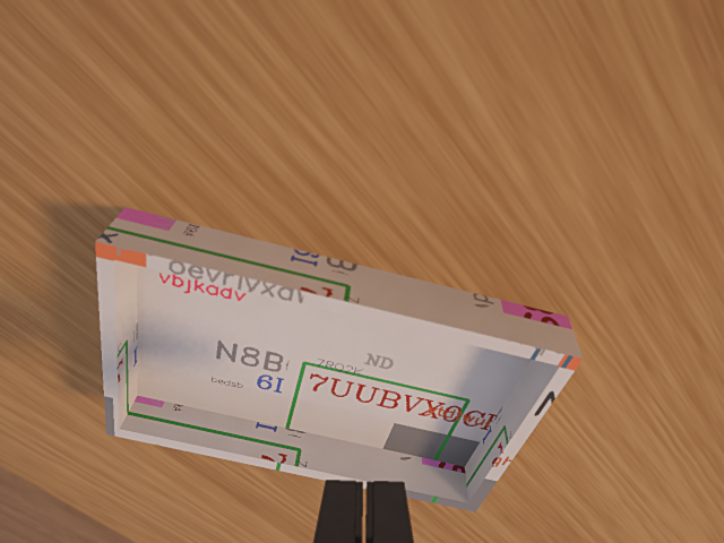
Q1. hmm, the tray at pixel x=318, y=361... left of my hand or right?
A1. left

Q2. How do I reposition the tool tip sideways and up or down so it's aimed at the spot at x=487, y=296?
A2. right 1.3 inches; up 1.2 inches

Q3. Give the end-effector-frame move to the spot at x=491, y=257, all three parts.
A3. right 1.3 inches; up 1.7 inches; forward 1.6 inches

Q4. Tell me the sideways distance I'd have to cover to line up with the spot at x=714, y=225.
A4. right 3.4 inches

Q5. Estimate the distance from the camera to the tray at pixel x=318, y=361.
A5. 6.6 inches

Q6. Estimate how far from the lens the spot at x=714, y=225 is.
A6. 5.2 inches

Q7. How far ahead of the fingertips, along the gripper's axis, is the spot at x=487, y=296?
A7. 1.7 inches

